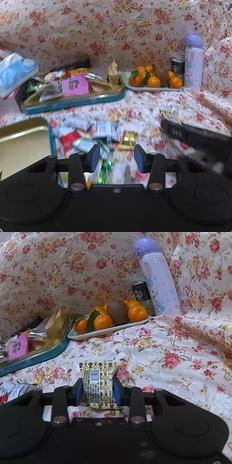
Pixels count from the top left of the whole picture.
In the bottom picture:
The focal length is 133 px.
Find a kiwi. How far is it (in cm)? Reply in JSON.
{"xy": [118, 311], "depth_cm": 28.5}
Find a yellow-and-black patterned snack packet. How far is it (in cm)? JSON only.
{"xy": [98, 383], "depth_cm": 13.2}
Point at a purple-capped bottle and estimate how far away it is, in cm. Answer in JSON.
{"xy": [157, 278], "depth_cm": 23.0}
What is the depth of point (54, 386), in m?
0.200
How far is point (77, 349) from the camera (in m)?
0.275
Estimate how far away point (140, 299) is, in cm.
31.3
